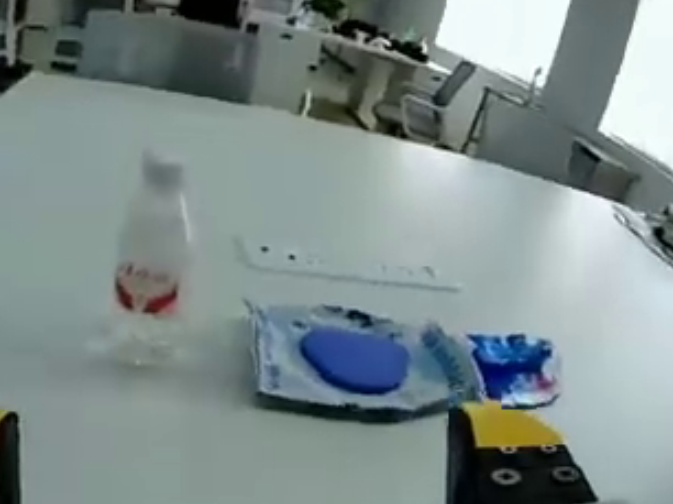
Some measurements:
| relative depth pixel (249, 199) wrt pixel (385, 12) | -455.7 cm. |
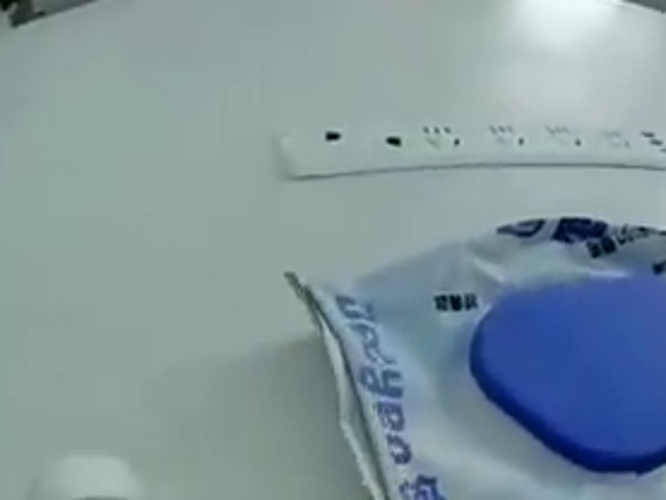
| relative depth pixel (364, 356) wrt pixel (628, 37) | -39.7 cm. |
